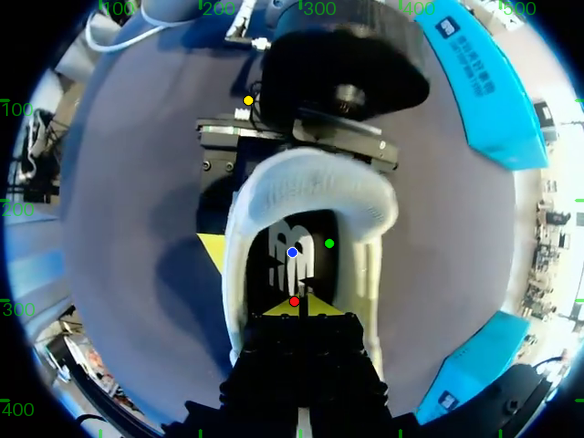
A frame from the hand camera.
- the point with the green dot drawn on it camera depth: 11.6 cm
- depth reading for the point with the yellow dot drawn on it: 14.5 cm
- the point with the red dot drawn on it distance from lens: 9.5 cm
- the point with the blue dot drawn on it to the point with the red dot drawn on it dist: 3.3 cm
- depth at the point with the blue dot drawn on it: 11.9 cm
